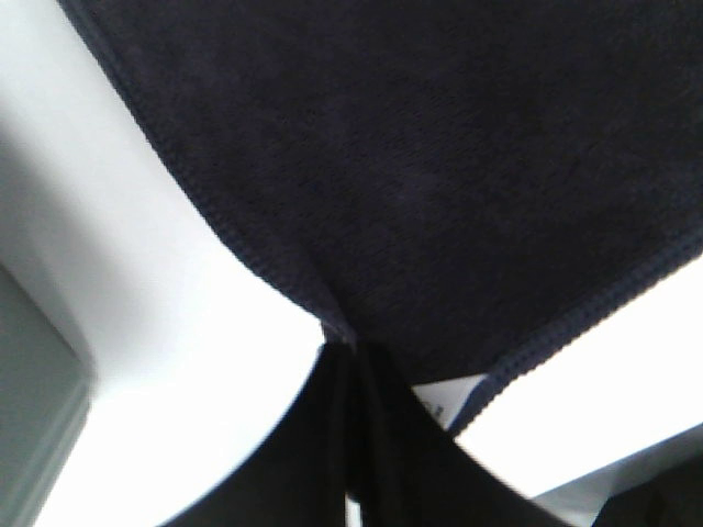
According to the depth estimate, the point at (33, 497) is 18.6 cm from the camera.
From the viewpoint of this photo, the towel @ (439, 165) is 20.0 cm away.
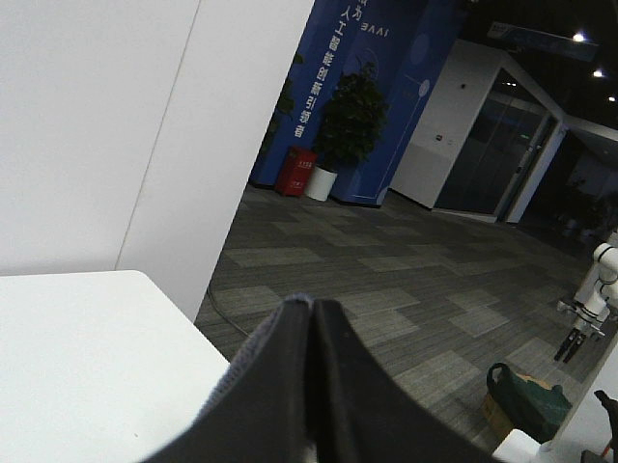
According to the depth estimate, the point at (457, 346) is 330.5 cm from the camera.
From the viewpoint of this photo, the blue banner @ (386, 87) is 629.3 cm away.
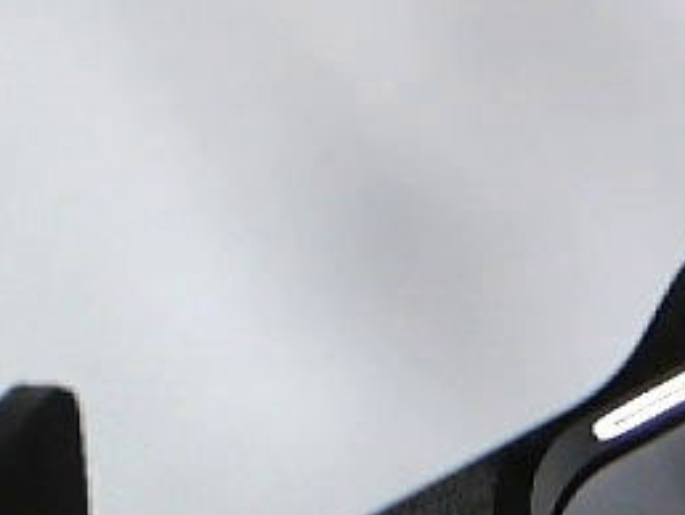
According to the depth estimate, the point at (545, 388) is 36.5 cm from the camera.
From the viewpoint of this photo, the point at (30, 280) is 37.2 cm away.
